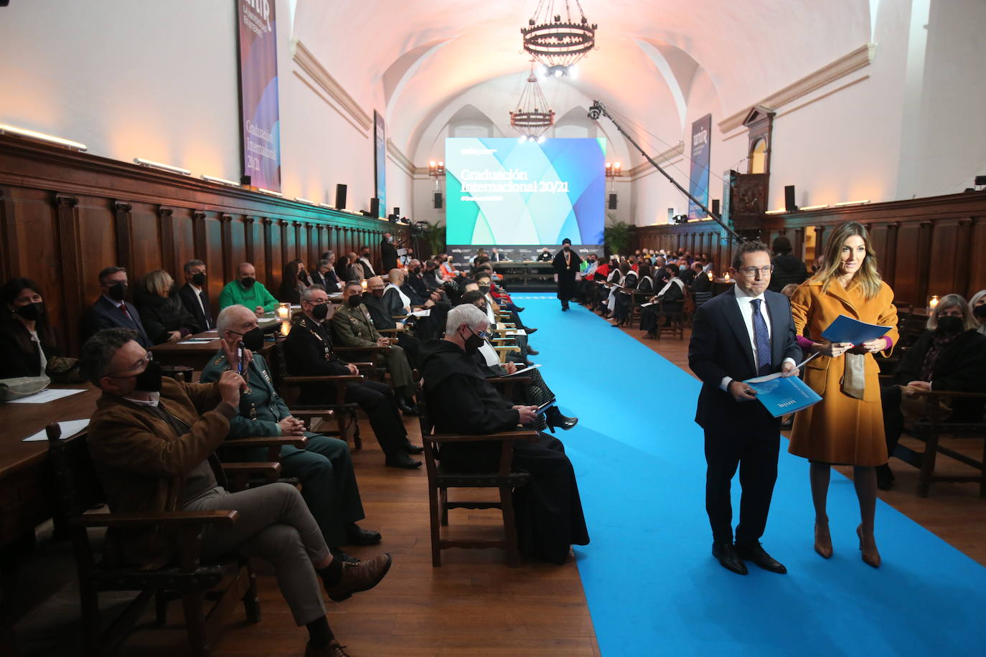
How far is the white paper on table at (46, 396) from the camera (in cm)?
265.8
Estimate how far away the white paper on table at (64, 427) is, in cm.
214.8
